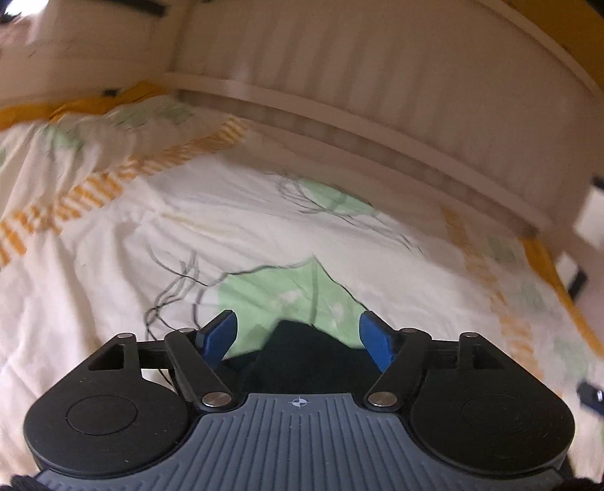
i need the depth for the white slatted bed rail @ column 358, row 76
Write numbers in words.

eighty-seven centimetres

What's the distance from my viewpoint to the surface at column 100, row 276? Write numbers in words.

twenty-eight centimetres

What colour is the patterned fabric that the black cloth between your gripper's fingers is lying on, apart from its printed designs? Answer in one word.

White

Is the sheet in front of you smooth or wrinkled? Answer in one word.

Wrinkled

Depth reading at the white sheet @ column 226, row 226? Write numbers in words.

forty-five centimetres

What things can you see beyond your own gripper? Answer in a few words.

Patterned sheet, black cloth, white slatted rail

